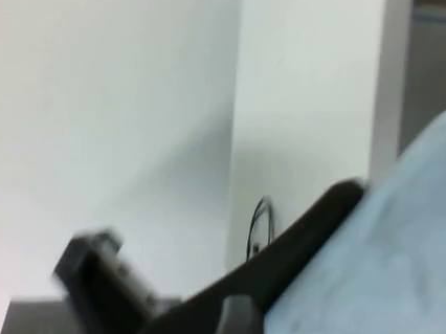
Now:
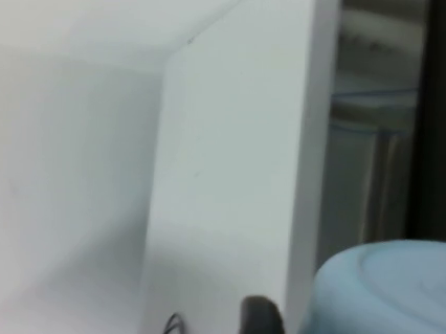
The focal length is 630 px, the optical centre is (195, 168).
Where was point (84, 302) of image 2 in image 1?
[176, 196]
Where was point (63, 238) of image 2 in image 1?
[154, 136]
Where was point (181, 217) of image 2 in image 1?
[265, 107]
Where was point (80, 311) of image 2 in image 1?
[172, 204]
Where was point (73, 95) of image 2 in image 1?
out of view
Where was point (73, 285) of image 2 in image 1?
[165, 180]
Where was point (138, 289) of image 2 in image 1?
[226, 184]
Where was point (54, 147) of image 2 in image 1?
[141, 48]
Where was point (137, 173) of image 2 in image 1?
[221, 72]
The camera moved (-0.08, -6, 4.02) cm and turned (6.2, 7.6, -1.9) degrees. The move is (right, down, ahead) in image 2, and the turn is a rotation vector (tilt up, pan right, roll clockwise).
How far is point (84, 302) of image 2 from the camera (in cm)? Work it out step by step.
In image 1: (176, 196)
Lens distortion: small
With the camera's turn undone = (176, 196) rotated by (-6.2, -7.6, 1.9) degrees = (89, 264)
Parallax in y = 264 − 302 = -38 px
Pixels from centre = 264 − 168 = 96 px
Depth = (focal length × move down − pixels from centre × move ahead) ÷ parallax = (630 × (-6) − 96 × 4.02) ÷ (-38) = (-3780 − 385.92) ÷ (-38) = -4165.92 ÷ (-38) = 109.6 cm
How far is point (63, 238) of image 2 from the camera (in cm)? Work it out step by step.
In image 1: (154, 136)
Lens distortion: small
With the camera's turn undone = (154, 136) rotated by (-6.2, -7.6, 1.9) degrees = (69, 202)
Parallax in y = 202 − 238 = -36 px
Pixels from centre = 202 − 168 = 34 px
Depth = (focal length × move down − pixels from centre × move ahead) ÷ parallax = (630 × (-6) − 34 × 4.02) ÷ (-36) = (-3780 − 136.68) ÷ (-36) = -3916.68 ÷ (-36) = 108.8 cm
